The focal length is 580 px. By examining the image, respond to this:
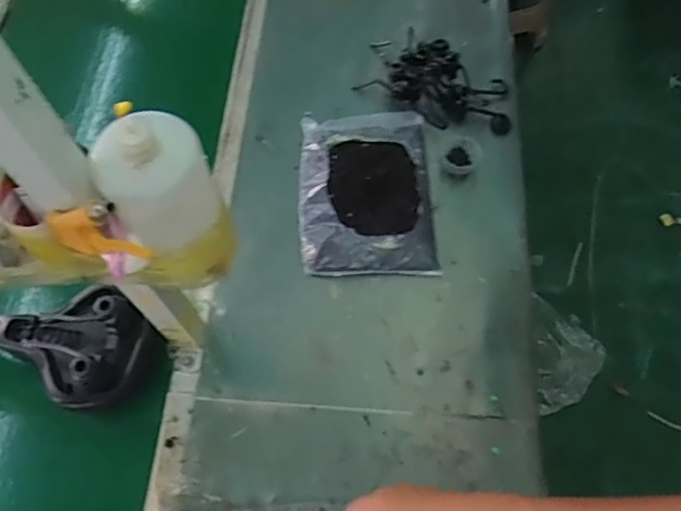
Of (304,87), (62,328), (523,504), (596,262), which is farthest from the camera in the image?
(596,262)

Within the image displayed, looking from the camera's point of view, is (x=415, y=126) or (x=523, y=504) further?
(x=415, y=126)

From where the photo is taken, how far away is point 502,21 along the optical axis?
1.13m

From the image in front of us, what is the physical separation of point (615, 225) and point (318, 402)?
47.97 inches

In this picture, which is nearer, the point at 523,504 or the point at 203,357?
the point at 523,504

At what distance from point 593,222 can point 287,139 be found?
112.3cm

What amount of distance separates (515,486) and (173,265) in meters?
0.54

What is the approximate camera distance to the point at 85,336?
0.84m

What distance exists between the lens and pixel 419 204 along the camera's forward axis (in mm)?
949

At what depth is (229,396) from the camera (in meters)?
0.84

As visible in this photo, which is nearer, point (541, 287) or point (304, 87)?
point (304, 87)

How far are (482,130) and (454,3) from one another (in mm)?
326

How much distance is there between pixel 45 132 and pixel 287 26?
2.726ft

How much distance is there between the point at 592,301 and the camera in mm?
1630

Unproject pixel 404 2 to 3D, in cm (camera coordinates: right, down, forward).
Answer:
(13.3, -52.3, 120.3)

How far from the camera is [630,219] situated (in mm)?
1692

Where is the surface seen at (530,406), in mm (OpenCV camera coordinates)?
(270, 215, 827)

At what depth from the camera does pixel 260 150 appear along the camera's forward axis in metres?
1.03

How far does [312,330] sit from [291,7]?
0.70 metres

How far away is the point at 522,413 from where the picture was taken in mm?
822

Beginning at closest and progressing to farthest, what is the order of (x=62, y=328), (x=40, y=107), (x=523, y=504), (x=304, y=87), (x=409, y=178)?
(x=40, y=107) → (x=523, y=504) → (x=62, y=328) → (x=409, y=178) → (x=304, y=87)

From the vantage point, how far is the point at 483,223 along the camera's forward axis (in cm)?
96.4

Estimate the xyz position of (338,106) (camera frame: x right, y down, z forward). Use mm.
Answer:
(-4, -275, 1070)
